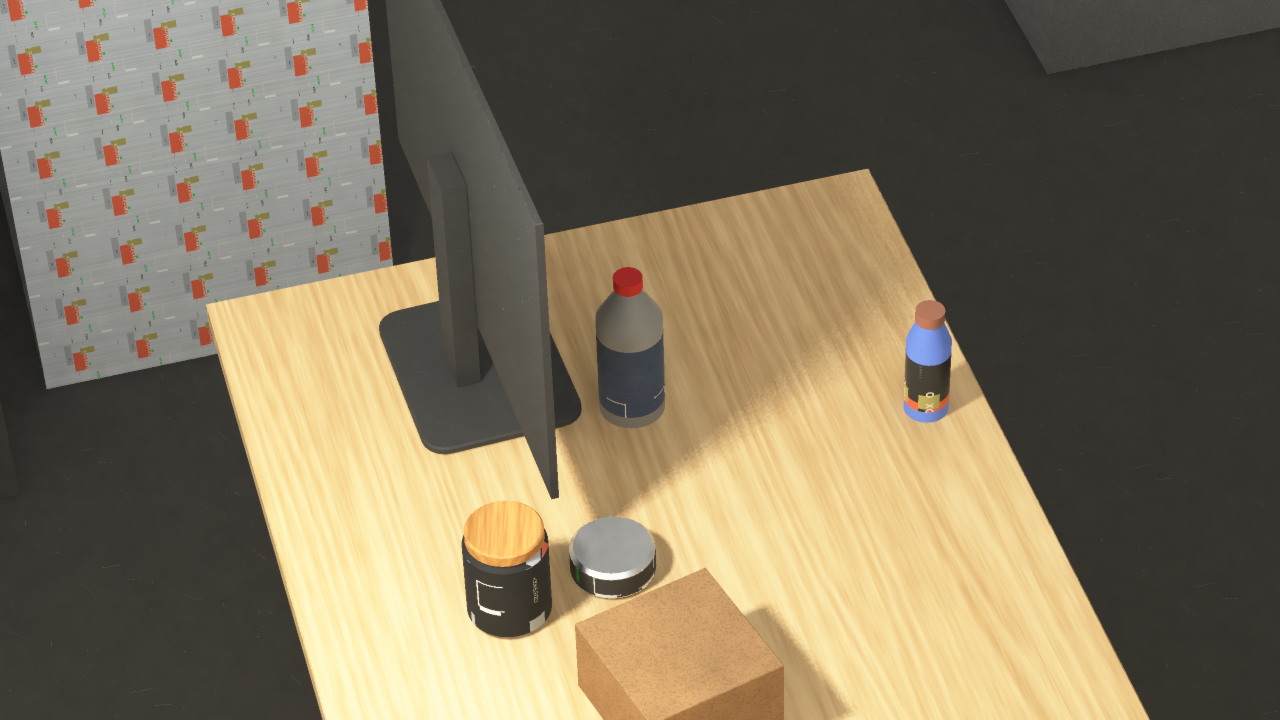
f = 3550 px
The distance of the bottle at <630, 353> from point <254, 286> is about 3.7 feet.
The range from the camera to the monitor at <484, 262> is 11.5 feet.
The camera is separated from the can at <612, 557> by 11.4 feet.
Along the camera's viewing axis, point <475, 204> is 11.4 feet out.
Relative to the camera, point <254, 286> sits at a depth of 15.0 feet.
